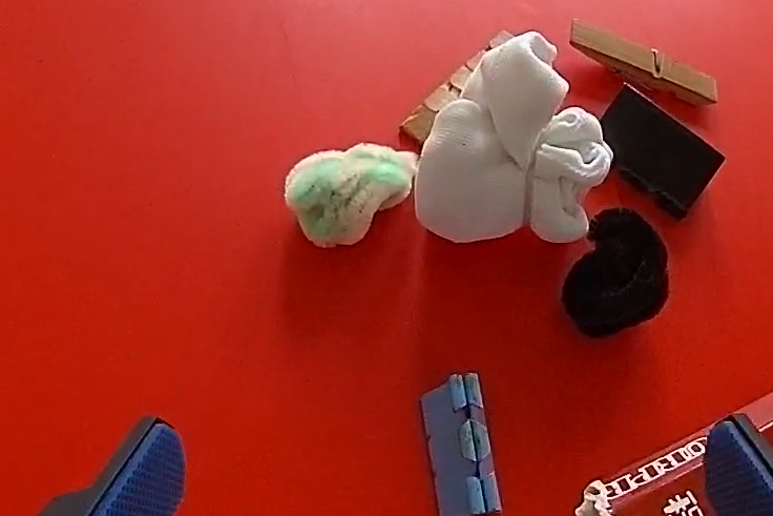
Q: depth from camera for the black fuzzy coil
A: Maybe 16.4 cm.
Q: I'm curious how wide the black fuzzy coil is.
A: 2.6 cm, roughly.
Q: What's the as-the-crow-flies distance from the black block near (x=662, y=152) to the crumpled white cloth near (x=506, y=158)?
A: About 6.6 cm apart.
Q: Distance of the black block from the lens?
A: Looks like 19.2 cm.
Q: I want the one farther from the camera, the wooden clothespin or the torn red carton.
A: The wooden clothespin, it's more distant.
